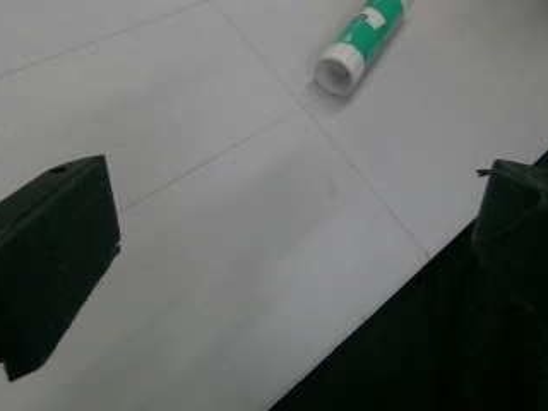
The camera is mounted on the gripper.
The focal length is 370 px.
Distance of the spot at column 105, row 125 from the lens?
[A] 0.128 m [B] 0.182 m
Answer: [B] 0.182 m
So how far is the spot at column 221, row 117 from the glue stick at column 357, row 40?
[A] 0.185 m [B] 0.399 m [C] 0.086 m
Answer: [C] 0.086 m
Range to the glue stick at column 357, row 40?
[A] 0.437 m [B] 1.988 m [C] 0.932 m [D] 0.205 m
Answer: [D] 0.205 m
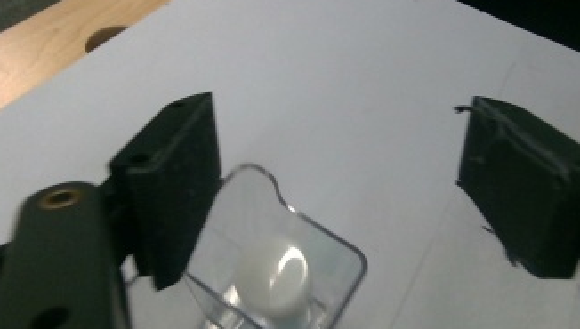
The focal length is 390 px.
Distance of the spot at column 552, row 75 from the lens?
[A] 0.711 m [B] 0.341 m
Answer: [B] 0.341 m
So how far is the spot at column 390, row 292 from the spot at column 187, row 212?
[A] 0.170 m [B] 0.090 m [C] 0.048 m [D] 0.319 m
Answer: [A] 0.170 m
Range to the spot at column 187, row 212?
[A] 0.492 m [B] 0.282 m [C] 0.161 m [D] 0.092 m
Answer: [D] 0.092 m
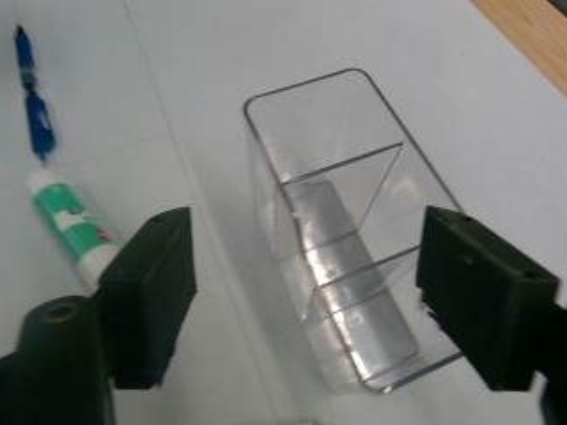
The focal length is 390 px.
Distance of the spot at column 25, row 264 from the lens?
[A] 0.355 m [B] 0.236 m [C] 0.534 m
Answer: [B] 0.236 m
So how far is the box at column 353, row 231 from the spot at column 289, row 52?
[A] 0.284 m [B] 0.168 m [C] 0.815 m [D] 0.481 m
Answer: [B] 0.168 m
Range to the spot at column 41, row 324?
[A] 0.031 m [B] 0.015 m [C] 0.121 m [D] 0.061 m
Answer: [D] 0.061 m
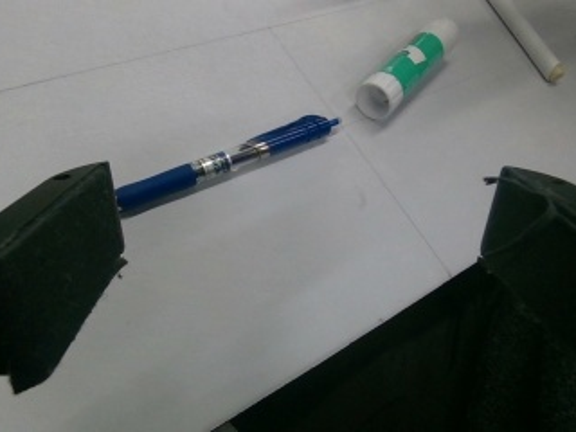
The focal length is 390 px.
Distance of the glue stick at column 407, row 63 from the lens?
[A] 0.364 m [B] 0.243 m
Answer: [B] 0.243 m
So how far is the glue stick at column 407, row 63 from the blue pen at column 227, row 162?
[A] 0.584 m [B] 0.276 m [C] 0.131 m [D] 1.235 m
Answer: [C] 0.131 m
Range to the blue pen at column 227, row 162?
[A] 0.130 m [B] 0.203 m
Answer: [B] 0.203 m
